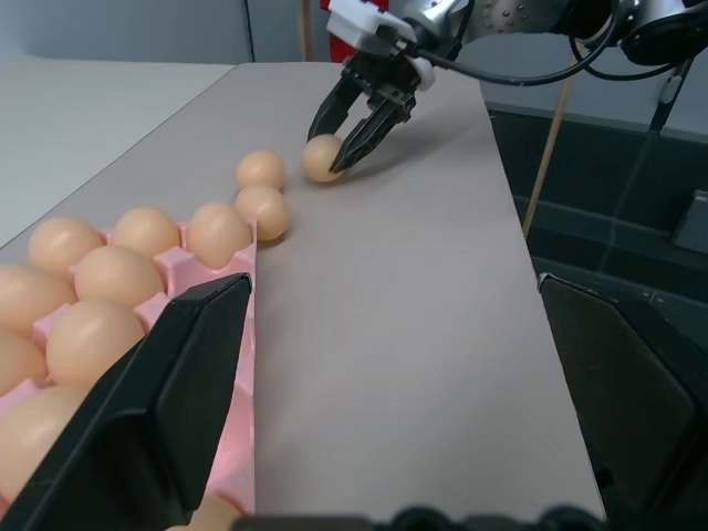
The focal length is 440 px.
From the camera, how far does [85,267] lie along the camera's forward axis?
0.691ft

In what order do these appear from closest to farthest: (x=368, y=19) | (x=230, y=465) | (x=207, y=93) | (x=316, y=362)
(x=230, y=465), (x=316, y=362), (x=368, y=19), (x=207, y=93)

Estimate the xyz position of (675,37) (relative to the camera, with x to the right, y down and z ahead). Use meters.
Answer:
(0.236, -0.171, 0.317)

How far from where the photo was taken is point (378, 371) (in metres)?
0.226

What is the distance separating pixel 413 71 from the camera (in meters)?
0.351

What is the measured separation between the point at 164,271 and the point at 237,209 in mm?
74

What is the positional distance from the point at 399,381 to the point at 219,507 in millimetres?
108

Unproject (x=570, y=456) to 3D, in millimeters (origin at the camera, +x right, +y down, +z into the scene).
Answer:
(93, 82, 186)

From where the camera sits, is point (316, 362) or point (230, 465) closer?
point (230, 465)

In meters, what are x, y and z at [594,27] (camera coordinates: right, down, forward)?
(0.194, -0.195, 0.348)

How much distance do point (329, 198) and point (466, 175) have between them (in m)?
0.128

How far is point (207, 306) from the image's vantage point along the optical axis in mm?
78

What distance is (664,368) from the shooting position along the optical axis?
6.3cm

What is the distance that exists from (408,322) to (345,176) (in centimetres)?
19.1

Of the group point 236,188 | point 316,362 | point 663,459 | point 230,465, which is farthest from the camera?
point 236,188

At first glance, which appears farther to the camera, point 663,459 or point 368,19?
point 368,19

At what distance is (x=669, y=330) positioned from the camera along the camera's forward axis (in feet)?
0.230

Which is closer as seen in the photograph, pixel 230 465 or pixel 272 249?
pixel 230 465

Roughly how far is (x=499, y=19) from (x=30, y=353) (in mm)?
385

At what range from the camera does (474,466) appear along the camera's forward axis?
18.4 cm

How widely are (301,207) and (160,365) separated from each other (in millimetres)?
302

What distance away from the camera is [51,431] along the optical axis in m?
0.146

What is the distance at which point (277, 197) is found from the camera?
0.316 metres
